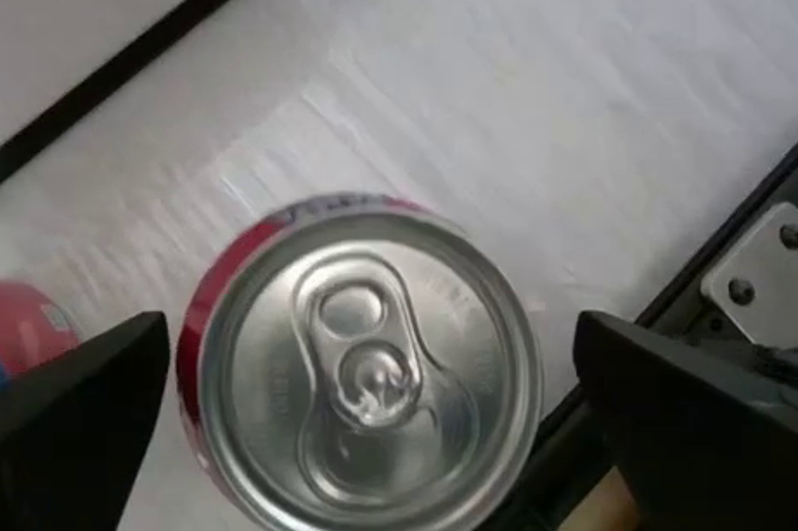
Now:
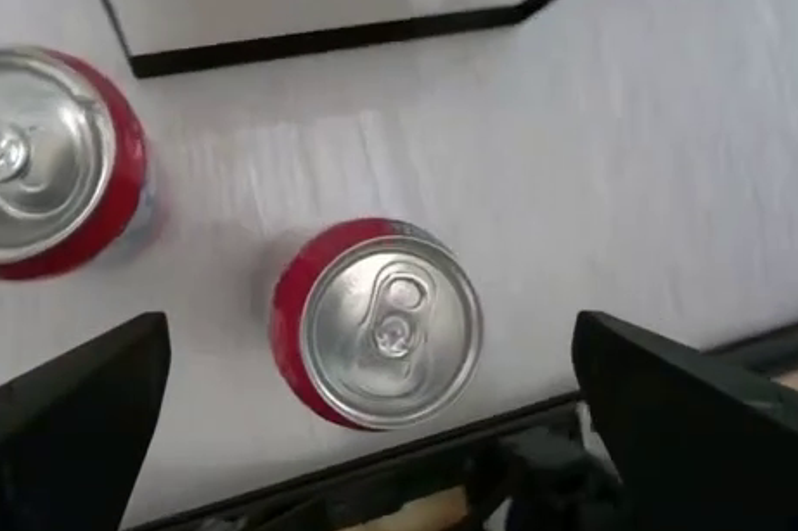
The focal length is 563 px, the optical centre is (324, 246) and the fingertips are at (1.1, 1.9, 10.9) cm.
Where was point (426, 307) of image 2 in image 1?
[398, 308]
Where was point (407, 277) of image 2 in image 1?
[341, 282]
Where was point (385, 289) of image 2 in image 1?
[316, 322]
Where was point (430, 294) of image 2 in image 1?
[393, 286]
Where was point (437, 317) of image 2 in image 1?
[427, 314]
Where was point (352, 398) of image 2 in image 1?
[352, 519]
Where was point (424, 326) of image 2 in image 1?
[416, 339]
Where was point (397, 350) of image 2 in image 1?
[389, 407]
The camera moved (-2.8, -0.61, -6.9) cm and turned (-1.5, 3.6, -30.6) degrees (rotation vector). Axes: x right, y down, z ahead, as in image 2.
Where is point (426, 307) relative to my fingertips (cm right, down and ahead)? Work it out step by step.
Same point in image 1: (398, 308)
Lens distortion: small
Corrected for the turn = (398, 308) rotated by (1.5, -3.6, 30.6) degrees = (326, 313)
Disparity in x = 326 - 426 = -100 px
Pixels from centre = 326 - 324 = 2 px
Depth = (focal length * move right - pixels from centre * move ahead) / disparity = (563 * (-2.8) - 2 * (-6.9)) / (-100) = (-1576.4 - (-13.8)) / (-100) = -1562.6 / (-100) = 15.6 cm
Right of the camera = (x - centre x) * depth / focal length = (426 - 324) * 15.6 / 563 = 2.8 cm
Down from the camera = (y - centre y) * depth / focal length = (307 - 246) * 15.6 / 563 = 1.7 cm
From the fingertips = (right, down, depth) - fingertips = (2.8, 1.7, 15.6) - (1.1, 1.9, 10.9) = (1.7, -0.2, 4.7) cm
Between the fingers? no
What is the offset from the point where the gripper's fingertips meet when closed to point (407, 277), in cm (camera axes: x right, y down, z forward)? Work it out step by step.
Same point in image 1: (341, 282)
Lens distortion: small
Corrected for the turn = (341, 282) rotated by (1.5, -3.6, 30.6) degrees = (290, 262)
Disparity in x = 290 - 407 = -117 px
Pixels from centre = 290 - 324 = -34 px
Depth = (focal length * move right - pixels from centre * move ahead) / disparity = (563 * (-2.8) - (-34) * (-6.9)) / (-117) = (-1576.4 - 234.6) / (-117) = -1811 / (-117) = 15.5 cm
Right of the camera = (x - centre x) * depth / focal length = (407 - 324) * 15.5 / 563 = 2.3 cm
Down from the camera = (y - centre y) * depth / focal length = (277 - 246) * 15.5 / 563 = 0.9 cm
From the fingertips = (right, down, depth) - fingertips = (2.3, 0.9, 15.5) - (1.1, 1.9, 10.9) = (1.2, -1.0, 4.6) cm
Between the fingers? no
